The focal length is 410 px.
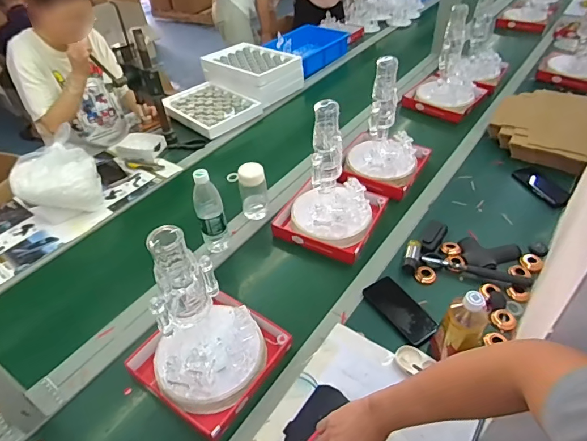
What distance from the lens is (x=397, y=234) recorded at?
965mm

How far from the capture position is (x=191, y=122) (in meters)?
1.366

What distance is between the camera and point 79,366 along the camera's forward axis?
2.614 ft

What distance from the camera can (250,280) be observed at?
1.099m

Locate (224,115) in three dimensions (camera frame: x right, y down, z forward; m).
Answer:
(-0.234, -0.353, 1.395)

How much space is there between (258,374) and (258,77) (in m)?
0.989

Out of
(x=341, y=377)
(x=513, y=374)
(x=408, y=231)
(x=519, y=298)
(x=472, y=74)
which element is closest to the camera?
(x=513, y=374)

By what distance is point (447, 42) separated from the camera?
1254mm

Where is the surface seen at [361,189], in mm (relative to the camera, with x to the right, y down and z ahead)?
(168, -77, 1026)

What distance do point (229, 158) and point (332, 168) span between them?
53.5 cm

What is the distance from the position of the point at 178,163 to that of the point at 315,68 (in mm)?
723

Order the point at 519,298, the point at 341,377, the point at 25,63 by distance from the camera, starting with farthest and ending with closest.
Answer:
the point at 25,63
the point at 519,298
the point at 341,377

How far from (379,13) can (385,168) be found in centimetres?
113.4

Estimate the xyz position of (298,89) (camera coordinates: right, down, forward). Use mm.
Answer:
(18, -484, 1536)

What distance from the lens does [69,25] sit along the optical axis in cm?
127.9

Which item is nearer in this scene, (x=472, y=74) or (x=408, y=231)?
(x=408, y=231)

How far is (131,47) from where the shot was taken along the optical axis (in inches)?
47.48

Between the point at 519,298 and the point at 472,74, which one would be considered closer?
the point at 519,298

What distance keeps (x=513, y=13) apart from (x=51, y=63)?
185.2 cm

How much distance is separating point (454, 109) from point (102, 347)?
1191 millimetres

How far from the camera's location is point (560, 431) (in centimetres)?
32.9

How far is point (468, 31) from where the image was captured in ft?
4.570

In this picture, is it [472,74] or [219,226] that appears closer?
[219,226]
